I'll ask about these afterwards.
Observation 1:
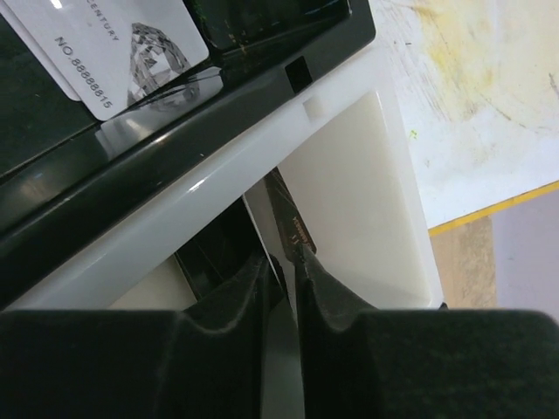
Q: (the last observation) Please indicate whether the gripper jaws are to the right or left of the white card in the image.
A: Right.
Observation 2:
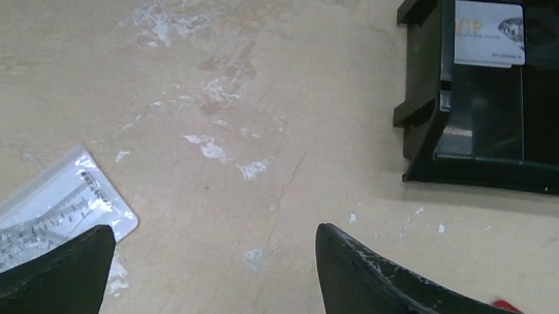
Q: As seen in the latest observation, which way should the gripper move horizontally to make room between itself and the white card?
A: Left.
